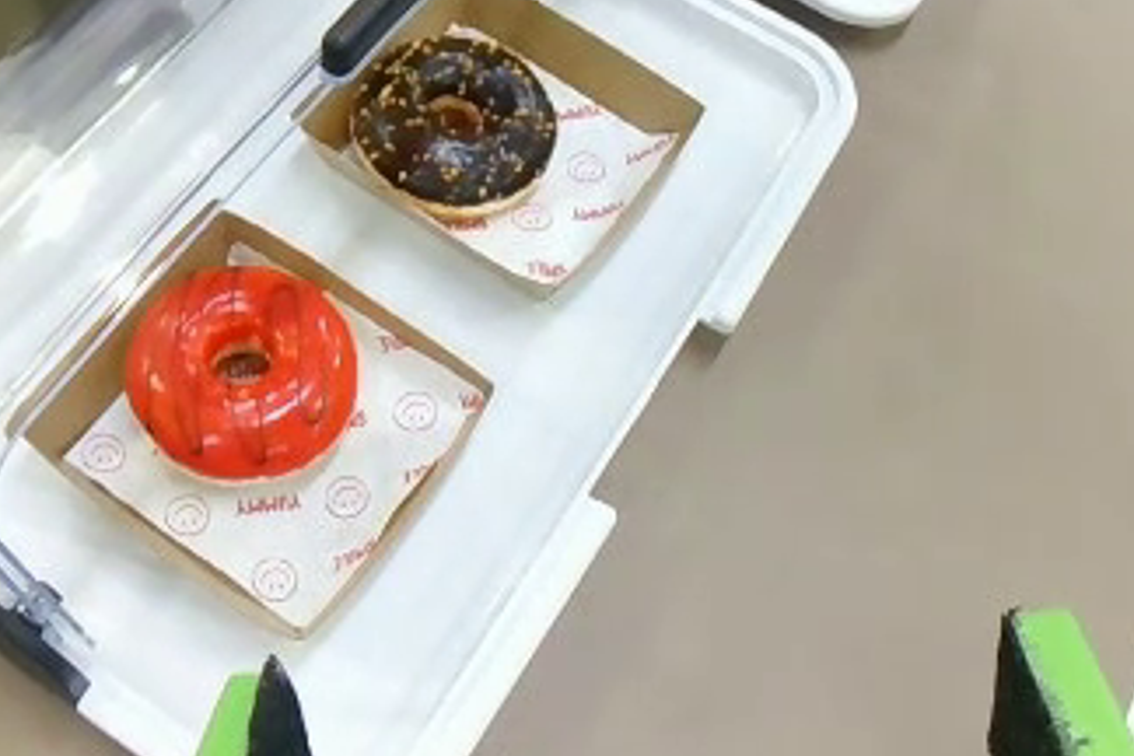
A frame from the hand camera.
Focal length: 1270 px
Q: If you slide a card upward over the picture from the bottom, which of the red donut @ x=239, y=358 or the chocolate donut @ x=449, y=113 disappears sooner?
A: the red donut
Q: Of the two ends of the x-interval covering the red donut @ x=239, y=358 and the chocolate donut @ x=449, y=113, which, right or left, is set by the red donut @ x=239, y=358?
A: left
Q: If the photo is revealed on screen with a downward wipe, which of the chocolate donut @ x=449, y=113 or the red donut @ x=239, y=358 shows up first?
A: the chocolate donut
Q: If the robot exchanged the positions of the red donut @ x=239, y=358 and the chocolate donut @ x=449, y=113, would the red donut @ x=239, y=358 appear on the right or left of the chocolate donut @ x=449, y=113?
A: right
